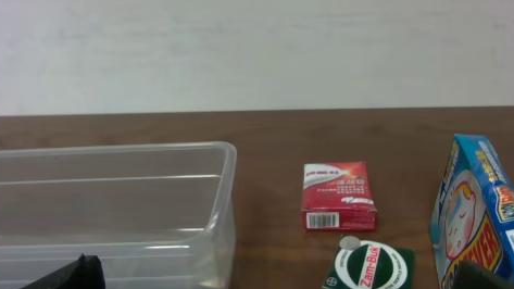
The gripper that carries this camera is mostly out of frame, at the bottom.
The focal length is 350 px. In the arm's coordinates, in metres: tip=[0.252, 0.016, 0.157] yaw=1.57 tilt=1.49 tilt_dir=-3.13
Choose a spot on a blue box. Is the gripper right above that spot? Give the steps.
Blue box: pixel (498, 241)
Spot straight below the gripper: below the image
Gap right in the image ≈ 0.119 m
Gap up in the image ≈ 0.086 m
Image right, in the arm's axes = (cos(yaw), sin(yaw)) = (cos(1.57), sin(1.57)) = (0.001, 1.000)
Image up, in the arm's axes = (-sin(yaw), cos(yaw)) = (-1.000, 0.001)
Move = gap right × image right + gap up × image up = 0.119 × (0.001, 1.000) + 0.086 × (-1.000, 0.001) = (-0.086, 0.119) m
Target = tip + move = (0.252, 0.016) + (-0.086, 0.119) = (0.166, 0.135) m
Distance to move = √((-0.086)² + 0.119²) = 0.147 m
Lined up (within 0.02 m)? 0.147 ≥ 0.02, so no
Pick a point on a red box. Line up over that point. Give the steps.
Red box: pixel (339, 196)
Spot straight below the gripper: below the image
Gap right in the image ≈ 0.046 m
Gap up in the image ≈ 0.215 m
Image right, in the arm's axes = (cos(yaw), sin(yaw)) = (cos(1.57), sin(1.57)) = (0.001, 1.000)
Image up, in the arm's axes = (-sin(yaw), cos(yaw)) = (-1.000, 0.001)
Move = gap right × image right + gap up × image up = 0.046 × (0.001, 1.000) + 0.215 × (-1.000, 0.001) = (-0.215, 0.046) m
Target = tip + move = (0.252, 0.016) + (-0.215, 0.046) = (0.037, 0.062) m
Distance to move = √((-0.215)² + 0.046²) = 0.220 m
Lined up already (within 0.02 m)? 0.220 ≥ 0.02, so no
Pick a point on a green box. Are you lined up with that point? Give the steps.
Green box: pixel (370, 279)
Spot straight below the gripper: below the image
Gap right in the image ≈ 0.055 m
Gap up in the image ≈ 0.121 m
Image right, in the arm's axes = (cos(yaw), sin(yaw)) = (cos(1.57), sin(1.57)) = (0.001, 1.000)
Image up, in the arm's axes = (-sin(yaw), cos(yaw)) = (-1.000, 0.001)
Move = gap right × image right + gap up × image up = 0.055 × (0.001, 1.000) + 0.121 × (-1.000, 0.001) = (-0.121, 0.055) m
Target = tip + move = (0.252, 0.016) + (-0.121, 0.055) = (0.131, 0.071) m
Distance to move = √((-0.121)² + 0.055²) = 0.133 m
Lined up (within 0.02 m)? 0.133 ≥ 0.02, so no
